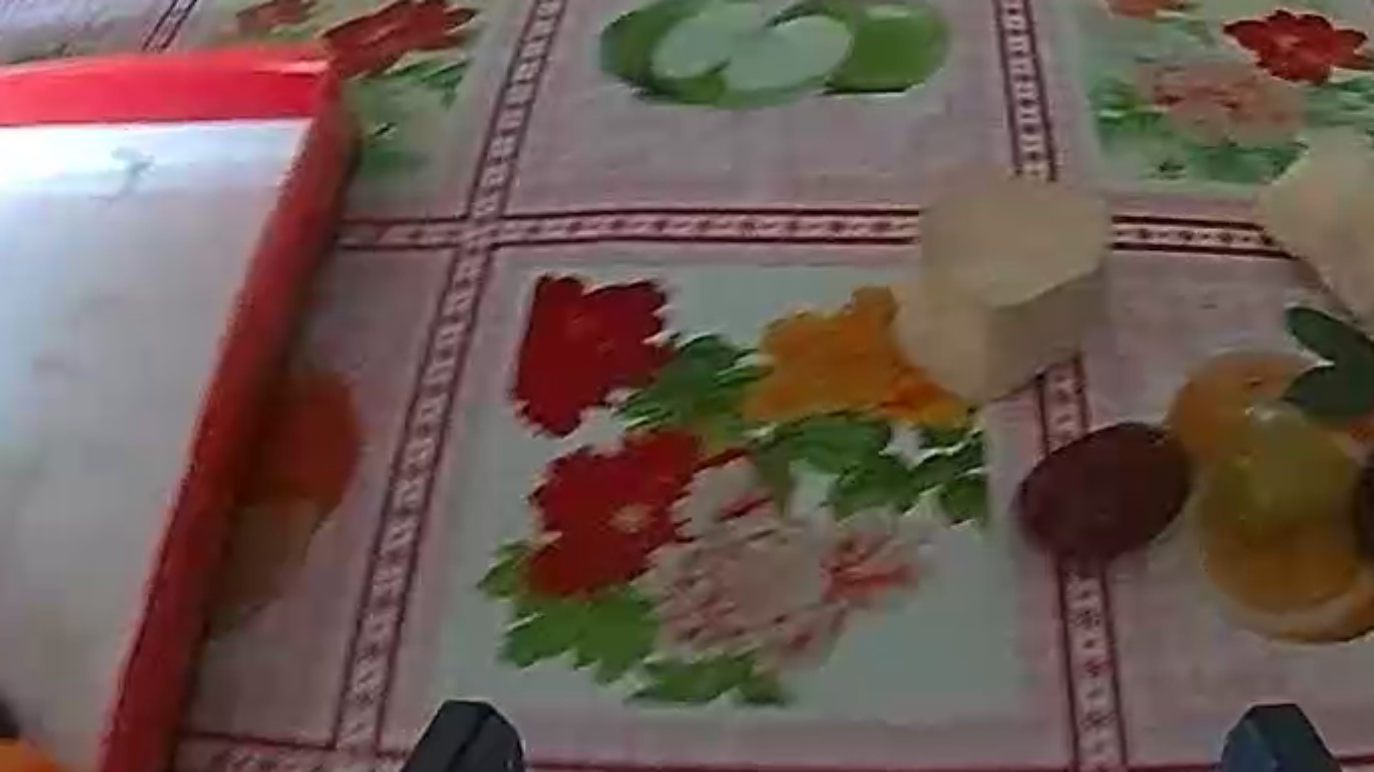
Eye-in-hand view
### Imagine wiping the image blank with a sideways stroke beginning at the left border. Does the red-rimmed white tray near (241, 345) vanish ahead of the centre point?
yes

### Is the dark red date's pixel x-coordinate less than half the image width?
no

